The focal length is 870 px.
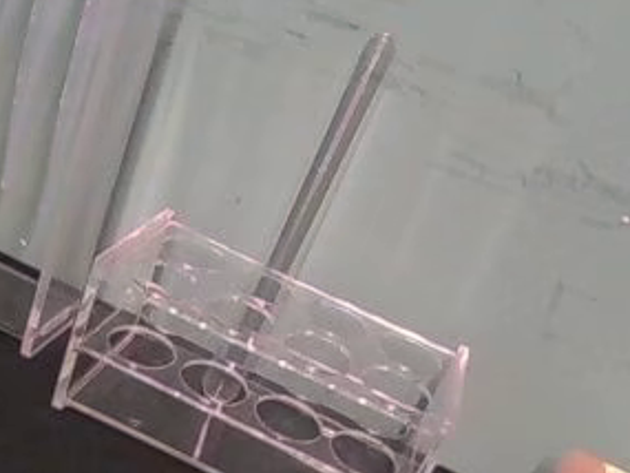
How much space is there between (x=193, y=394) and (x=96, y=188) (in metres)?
0.111

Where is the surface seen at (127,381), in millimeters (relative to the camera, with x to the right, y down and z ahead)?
(-85, 65, 385)

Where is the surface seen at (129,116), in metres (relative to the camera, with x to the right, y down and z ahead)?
(-0.082, -0.053, 0.384)

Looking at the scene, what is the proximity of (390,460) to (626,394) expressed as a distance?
4.40 inches

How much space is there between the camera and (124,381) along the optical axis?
385 millimetres

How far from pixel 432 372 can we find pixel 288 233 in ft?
0.313

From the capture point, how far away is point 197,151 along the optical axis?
41.8 centimetres

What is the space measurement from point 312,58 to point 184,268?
0.115 m

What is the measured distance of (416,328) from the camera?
16.40 inches

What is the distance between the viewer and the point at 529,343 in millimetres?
403

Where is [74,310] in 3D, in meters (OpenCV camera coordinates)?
(-0.117, 0.036, 0.417)

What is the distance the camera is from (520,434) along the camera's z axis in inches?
16.44

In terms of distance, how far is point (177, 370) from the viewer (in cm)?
40.1

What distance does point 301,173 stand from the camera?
0.408 metres

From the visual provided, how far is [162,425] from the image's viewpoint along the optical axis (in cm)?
37.1

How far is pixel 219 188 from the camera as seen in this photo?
1.381ft

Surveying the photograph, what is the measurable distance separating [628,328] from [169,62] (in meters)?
0.240

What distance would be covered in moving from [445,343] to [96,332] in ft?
0.534
